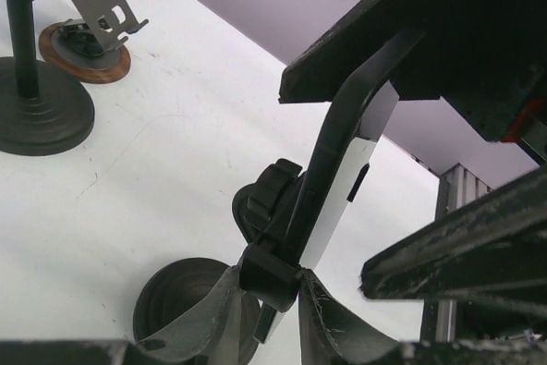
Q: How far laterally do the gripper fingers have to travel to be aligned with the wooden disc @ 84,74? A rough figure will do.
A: Left by 20 cm
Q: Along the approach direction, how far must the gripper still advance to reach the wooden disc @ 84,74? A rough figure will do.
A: Around 29 cm
